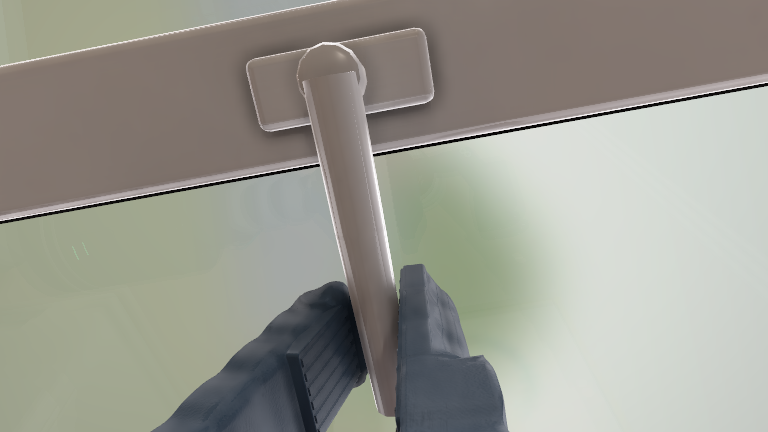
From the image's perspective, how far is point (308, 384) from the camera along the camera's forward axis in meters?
0.141

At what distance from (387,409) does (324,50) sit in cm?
12.5

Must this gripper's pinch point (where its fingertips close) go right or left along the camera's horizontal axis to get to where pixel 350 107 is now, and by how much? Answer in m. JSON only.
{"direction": "left", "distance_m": 0.019}

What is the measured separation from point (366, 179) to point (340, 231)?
0.062 feet

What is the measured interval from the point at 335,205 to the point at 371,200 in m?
0.012

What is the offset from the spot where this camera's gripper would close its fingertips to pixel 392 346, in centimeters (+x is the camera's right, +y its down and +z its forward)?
(-0.6, 0.8, -2.7)

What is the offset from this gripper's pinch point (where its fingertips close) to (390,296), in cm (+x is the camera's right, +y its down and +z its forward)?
(-0.6, -1.0, -3.0)

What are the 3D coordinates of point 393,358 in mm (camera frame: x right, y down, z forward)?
(3, 50, 165)

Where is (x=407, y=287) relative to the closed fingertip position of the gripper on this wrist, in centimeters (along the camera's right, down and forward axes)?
(0.0, -1.2, -2.7)

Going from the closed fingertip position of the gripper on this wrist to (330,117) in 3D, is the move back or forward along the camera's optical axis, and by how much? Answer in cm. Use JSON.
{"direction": "back", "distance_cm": 4.8}

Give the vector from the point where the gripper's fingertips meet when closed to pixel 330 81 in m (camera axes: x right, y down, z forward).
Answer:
(-0.024, -0.077, -0.051)

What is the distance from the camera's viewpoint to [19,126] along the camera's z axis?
0.633ft

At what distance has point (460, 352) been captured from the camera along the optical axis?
0.137m

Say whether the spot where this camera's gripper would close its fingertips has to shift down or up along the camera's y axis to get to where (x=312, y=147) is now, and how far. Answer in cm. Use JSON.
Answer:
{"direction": "up", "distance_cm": 6.5}

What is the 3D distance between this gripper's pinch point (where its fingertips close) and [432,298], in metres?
0.031

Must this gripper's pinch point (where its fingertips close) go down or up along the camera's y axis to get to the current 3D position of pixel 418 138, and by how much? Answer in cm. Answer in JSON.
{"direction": "up", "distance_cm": 6.9}

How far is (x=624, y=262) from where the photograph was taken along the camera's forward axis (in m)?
0.407

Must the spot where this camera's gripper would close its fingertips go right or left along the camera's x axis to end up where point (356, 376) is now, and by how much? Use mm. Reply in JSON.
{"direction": "left", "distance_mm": 19}

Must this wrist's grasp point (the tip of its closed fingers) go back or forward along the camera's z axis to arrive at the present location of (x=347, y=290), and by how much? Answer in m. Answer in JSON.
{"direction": "back", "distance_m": 0.020}

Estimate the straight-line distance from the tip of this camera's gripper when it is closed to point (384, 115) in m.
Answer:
0.078
